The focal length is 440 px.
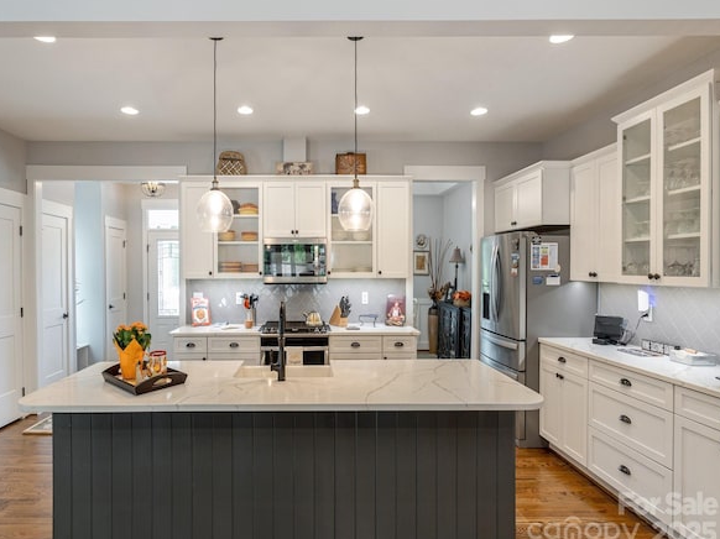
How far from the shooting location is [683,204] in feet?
8.56

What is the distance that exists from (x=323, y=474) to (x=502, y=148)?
12.7 ft

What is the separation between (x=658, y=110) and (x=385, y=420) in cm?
251

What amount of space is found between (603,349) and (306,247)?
2664 millimetres

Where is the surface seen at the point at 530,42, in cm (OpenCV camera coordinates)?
(99, -133, 260)

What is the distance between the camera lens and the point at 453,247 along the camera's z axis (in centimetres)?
726

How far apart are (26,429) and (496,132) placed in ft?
17.5

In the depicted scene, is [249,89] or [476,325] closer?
[249,89]

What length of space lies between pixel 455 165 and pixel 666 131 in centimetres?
216

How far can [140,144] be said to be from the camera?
456 centimetres

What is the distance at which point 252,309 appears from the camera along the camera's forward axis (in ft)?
14.8

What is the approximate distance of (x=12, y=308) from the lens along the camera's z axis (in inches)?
169

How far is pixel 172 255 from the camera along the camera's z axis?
21.7ft

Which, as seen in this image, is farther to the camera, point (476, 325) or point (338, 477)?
point (476, 325)

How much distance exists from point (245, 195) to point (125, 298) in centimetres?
338

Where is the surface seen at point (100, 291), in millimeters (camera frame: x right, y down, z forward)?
(-3542, 294, 5936)

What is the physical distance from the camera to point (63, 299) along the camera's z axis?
510cm

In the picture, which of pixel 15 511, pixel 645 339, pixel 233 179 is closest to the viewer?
pixel 15 511

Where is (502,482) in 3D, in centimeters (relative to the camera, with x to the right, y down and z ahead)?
(67, 100, 208)

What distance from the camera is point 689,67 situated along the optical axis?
2.92 m

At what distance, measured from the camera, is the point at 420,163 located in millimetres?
4673

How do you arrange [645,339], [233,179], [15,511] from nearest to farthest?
[15,511]
[645,339]
[233,179]

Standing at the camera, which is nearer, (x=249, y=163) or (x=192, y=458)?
(x=192, y=458)
